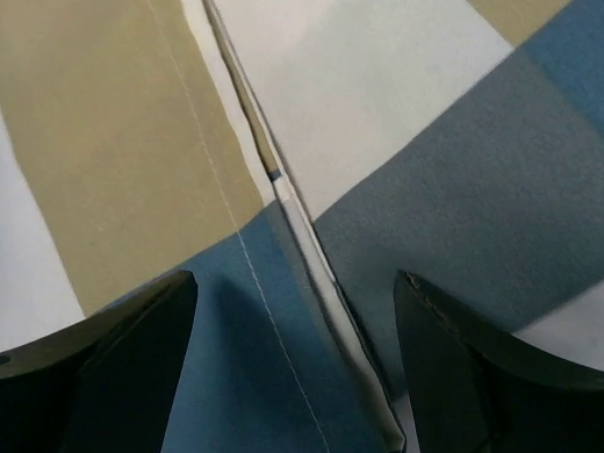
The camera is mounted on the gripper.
- direct distance pixel 163,177–pixel 256,42 (centimeters): 7
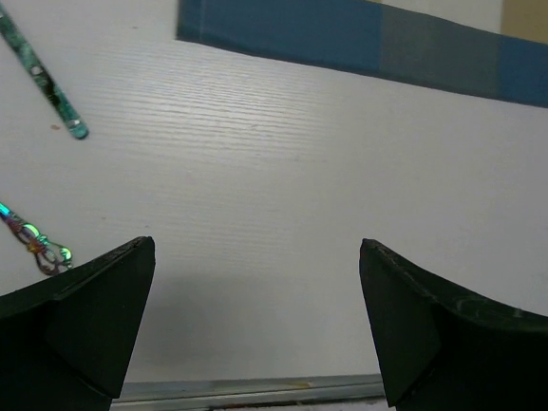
- direct distance pixel 61,320–pixel 30,128 (centimeters): 26
